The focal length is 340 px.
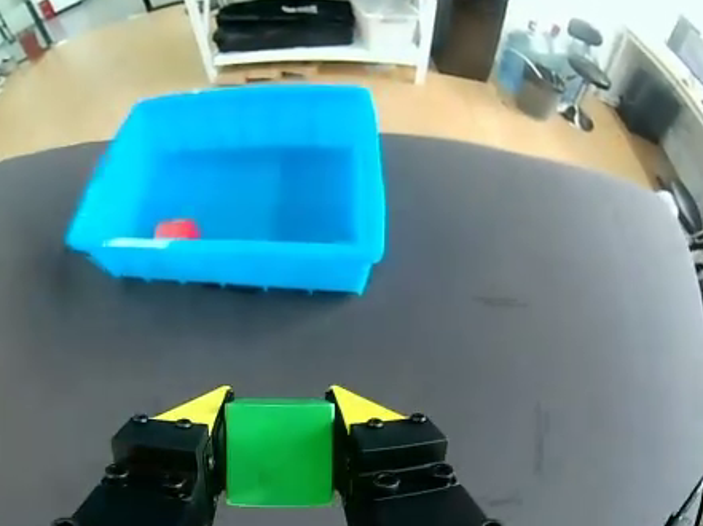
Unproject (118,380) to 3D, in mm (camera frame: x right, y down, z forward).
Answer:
(-179, 94, 207)

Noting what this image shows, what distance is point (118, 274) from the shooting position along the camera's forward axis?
24.0cm

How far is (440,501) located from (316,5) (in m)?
1.95

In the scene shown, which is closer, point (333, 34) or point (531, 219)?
point (531, 219)

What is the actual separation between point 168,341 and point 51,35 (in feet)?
14.36

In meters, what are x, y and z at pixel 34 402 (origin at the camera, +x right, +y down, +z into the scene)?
(-0.276, 0.127, 0.180)

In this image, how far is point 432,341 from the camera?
246 millimetres

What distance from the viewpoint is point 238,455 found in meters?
0.09

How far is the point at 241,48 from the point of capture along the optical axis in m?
1.40

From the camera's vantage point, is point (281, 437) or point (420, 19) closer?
point (281, 437)

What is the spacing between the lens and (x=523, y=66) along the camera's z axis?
4.732 feet

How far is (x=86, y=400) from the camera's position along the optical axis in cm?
19.4

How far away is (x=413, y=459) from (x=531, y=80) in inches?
77.00

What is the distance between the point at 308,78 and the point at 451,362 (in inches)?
66.51

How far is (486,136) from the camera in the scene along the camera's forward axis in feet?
4.67

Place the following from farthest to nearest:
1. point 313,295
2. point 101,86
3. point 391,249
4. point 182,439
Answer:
point 101,86 → point 391,249 → point 313,295 → point 182,439

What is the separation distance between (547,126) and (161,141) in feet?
6.27

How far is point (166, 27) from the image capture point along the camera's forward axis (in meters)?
1.91

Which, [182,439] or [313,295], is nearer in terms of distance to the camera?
[182,439]

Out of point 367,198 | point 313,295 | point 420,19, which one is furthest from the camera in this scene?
point 420,19

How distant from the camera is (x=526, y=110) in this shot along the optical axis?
5.158ft

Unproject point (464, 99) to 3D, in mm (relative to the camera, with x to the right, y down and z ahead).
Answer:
(622, -843, 1555)

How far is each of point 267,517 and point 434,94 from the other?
1784 mm
